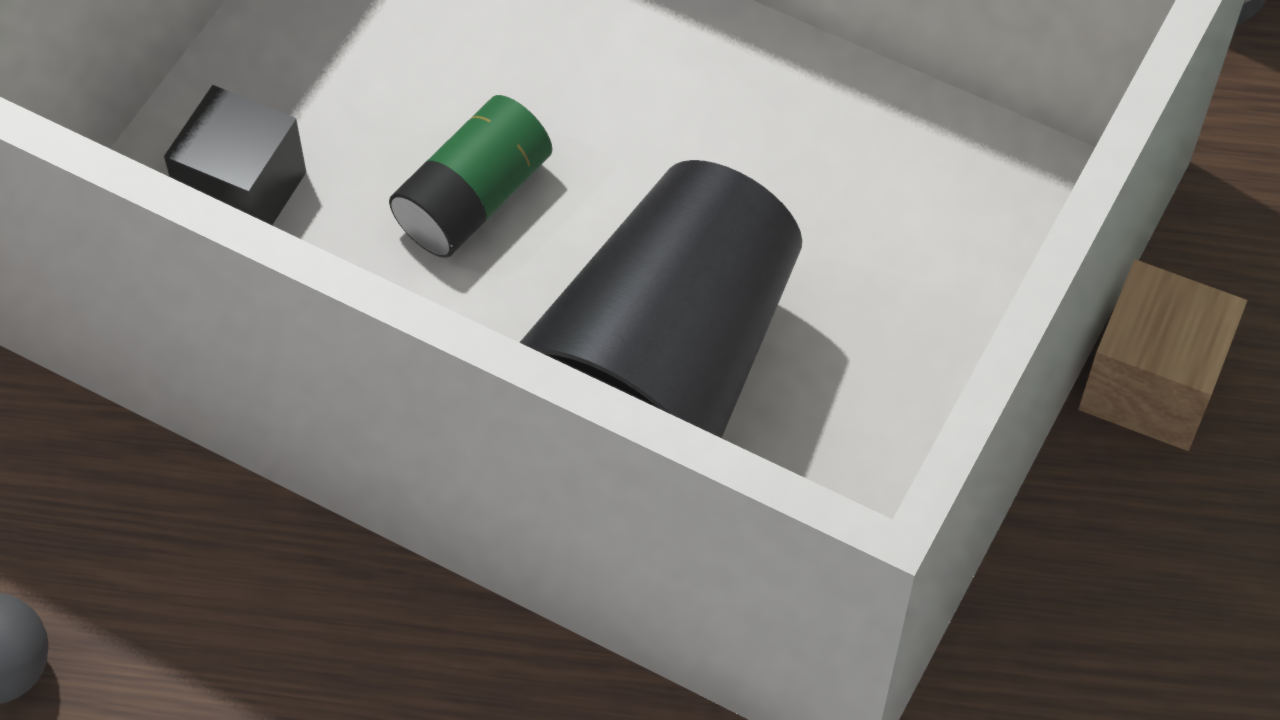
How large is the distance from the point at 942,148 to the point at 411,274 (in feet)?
0.72

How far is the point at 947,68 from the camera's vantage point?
3.471 feet

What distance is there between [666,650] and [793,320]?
6.24 inches

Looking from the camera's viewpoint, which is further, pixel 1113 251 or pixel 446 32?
pixel 446 32

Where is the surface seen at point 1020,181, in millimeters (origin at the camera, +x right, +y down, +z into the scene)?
(153, -72, 1042)

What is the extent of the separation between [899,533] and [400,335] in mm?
169

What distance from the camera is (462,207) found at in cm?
100.2

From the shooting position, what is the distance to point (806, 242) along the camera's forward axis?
3.371ft

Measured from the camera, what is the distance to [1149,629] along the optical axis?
949mm

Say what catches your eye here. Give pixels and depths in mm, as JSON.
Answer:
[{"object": "block", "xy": [239, 154], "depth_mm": 1002}, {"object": "cup", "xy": [679, 294], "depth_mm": 924}]

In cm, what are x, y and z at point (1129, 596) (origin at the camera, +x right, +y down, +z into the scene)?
(18.0, 8.7, 95.5)

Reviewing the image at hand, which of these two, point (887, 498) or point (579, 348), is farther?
point (887, 498)

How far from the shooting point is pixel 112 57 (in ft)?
3.34

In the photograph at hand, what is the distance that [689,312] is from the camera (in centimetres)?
92.2

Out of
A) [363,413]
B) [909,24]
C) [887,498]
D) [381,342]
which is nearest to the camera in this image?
[381,342]

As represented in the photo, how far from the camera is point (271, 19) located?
1081 millimetres

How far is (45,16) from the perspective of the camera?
95.6 centimetres

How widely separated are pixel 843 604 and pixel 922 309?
8.92 inches
